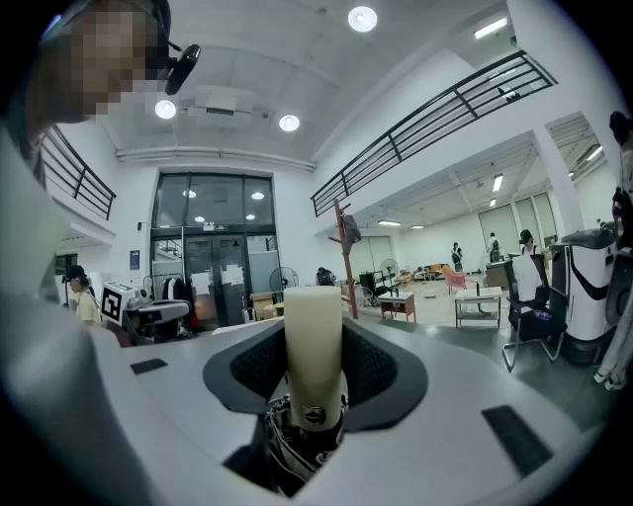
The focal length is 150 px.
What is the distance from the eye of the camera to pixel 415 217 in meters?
4.719

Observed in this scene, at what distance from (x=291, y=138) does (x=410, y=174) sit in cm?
380.8

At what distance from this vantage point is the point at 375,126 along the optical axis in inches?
104.17

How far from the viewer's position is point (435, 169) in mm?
1707

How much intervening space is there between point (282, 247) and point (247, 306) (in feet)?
6.161

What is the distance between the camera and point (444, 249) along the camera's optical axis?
5.389 metres

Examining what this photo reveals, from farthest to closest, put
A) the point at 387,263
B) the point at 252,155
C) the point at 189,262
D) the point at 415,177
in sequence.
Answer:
the point at 387,263 > the point at 252,155 > the point at 189,262 > the point at 415,177

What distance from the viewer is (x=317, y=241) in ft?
15.650

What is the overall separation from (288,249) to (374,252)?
389.7cm

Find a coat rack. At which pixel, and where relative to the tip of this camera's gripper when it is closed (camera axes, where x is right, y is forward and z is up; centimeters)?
[346, 260], offset (18.8, 81.4, -1.6)

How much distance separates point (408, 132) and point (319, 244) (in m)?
3.715

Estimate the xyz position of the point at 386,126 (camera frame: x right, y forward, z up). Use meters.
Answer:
(1.427, 2.437, 2.553)

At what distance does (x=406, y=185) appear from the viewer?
2.159m

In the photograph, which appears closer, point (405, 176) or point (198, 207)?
point (405, 176)

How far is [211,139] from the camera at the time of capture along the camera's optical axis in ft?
10.305

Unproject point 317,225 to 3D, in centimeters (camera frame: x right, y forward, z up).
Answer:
(1.1, 457.9, 73.1)

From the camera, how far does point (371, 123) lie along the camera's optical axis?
8.884 ft

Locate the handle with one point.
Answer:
[314,341]

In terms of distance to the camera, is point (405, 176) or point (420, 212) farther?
point (420, 212)
